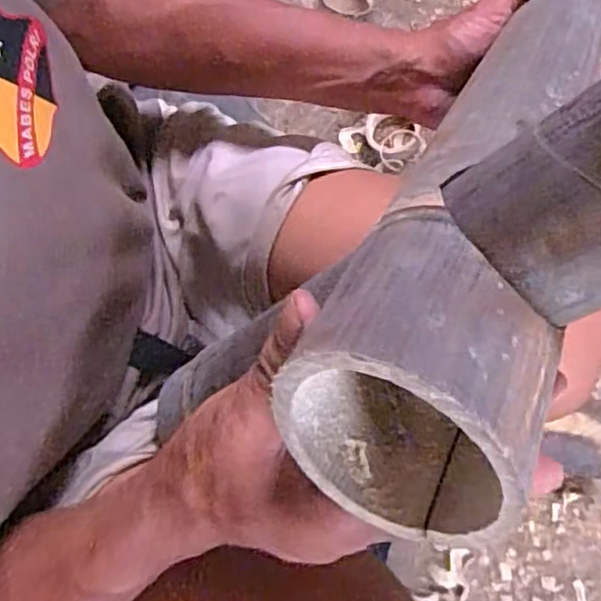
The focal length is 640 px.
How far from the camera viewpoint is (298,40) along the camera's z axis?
0.395m

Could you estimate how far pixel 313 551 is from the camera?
262 mm

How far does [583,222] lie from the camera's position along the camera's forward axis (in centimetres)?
18.3

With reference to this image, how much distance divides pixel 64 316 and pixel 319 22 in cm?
24.0

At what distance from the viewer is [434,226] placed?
220mm

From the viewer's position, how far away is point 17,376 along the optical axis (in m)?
0.291

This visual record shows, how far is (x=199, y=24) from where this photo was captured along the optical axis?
0.379 m

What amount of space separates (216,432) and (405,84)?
0.859 feet

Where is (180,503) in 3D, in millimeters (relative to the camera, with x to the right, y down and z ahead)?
(-46, 75, 291)

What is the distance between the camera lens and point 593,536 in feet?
2.435

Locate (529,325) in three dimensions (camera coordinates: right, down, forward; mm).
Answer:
(74, 5, 205)

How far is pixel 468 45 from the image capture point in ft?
1.291

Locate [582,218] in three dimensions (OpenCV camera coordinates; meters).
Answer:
(0.084, -0.026, 0.183)

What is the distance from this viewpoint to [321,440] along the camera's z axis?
0.233 m

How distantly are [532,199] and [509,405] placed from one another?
62mm
